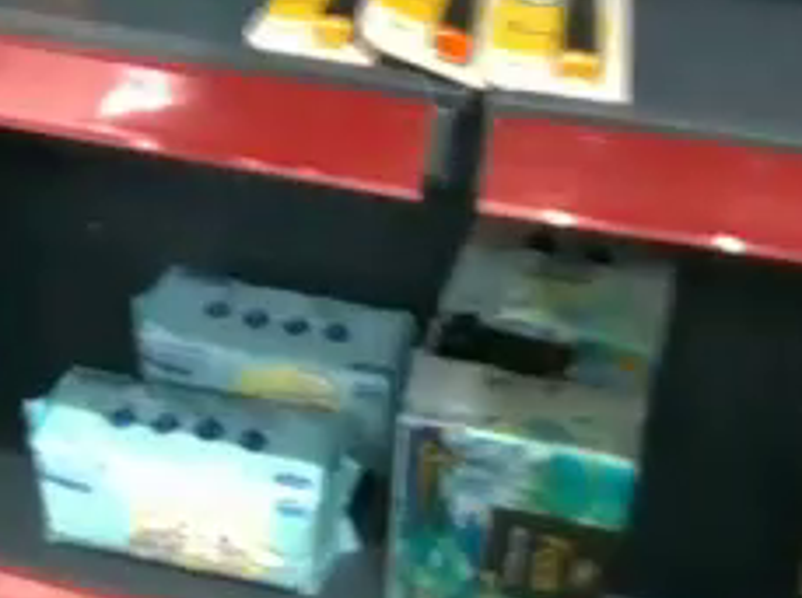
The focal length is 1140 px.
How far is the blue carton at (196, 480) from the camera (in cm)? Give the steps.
Actual size ~ 20.9 cm
Edges: (32, 452), (346, 507)
Size in the image = sqrt((346 - 32)**2 + (507 - 452)**2) = 319 px
Distance = focal length * actual size / size in the image = 1140 * 20.9 / 319 = 74.7 cm
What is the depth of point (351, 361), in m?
0.799
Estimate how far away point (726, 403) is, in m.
0.839
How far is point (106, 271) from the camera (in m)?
0.933
